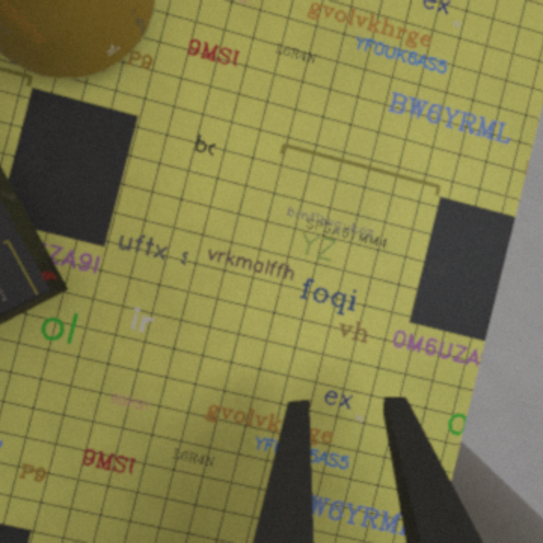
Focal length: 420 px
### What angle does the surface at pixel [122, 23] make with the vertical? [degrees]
~0 deg

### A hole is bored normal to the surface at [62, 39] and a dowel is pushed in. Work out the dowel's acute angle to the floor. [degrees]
~0 deg

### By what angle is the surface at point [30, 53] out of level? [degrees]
~90 deg

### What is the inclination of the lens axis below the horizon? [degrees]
~88 deg

